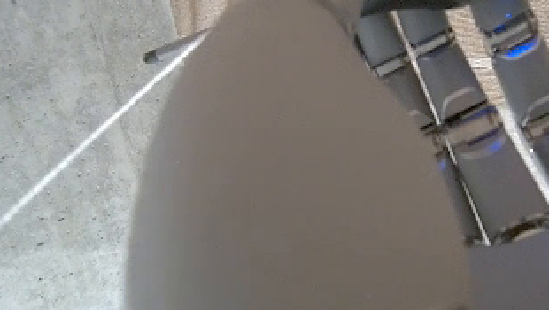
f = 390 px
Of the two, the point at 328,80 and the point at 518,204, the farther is the point at 518,204.
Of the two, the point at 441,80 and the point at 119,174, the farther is the point at 119,174.
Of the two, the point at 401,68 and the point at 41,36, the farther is the point at 41,36.
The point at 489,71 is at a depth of 43.1 cm.
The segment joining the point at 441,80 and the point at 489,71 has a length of 38.1 cm.
